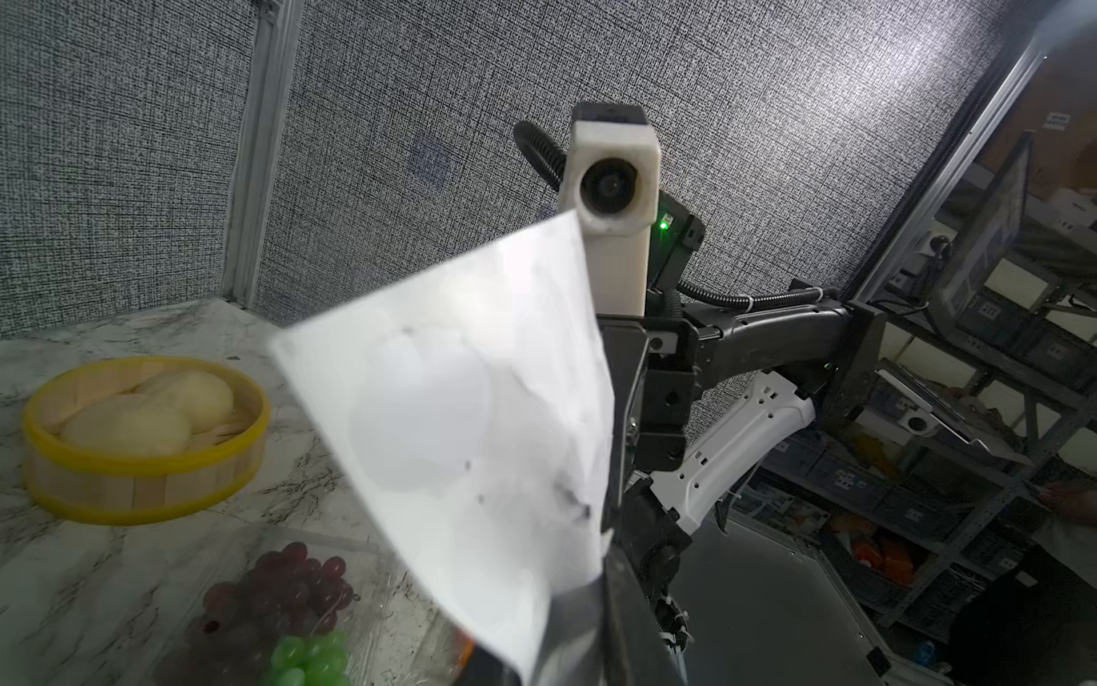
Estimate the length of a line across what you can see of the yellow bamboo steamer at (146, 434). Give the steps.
Physical size ≈ 16.1 cm
Opposite edges: (146, 357), (146, 522)
Size in the image = 522 − 357 = 165 px
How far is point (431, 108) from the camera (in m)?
0.609
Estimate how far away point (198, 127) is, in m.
0.538
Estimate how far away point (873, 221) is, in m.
0.631
